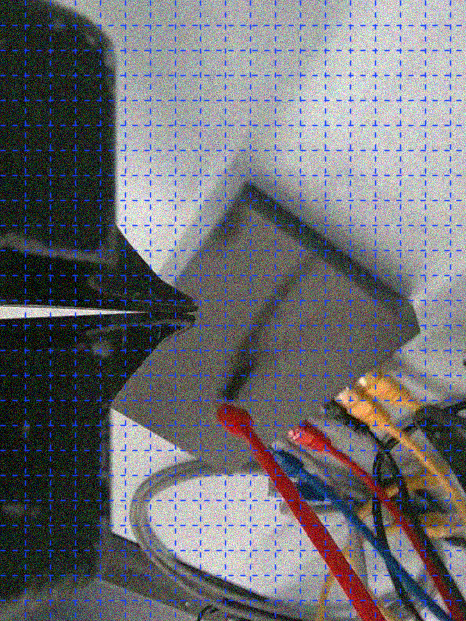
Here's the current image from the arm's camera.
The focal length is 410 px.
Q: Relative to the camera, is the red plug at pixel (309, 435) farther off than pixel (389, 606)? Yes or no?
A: No.
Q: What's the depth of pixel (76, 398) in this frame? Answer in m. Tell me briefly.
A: It's 0.03 m away.
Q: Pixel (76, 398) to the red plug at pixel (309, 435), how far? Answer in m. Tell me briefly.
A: Around 0.24 m, point to point.
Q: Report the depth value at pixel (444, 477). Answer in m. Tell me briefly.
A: It's roughly 0.23 m from the lens.
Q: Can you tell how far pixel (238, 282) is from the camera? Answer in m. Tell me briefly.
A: That's 0.17 m.
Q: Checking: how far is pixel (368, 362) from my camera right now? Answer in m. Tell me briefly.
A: Its depth is about 0.19 m.
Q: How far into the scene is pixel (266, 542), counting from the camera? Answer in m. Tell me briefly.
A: About 0.37 m from the camera.
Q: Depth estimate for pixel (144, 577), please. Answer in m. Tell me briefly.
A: 0.45 m.
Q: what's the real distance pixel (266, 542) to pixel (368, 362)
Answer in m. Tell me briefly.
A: Roughly 0.26 m.
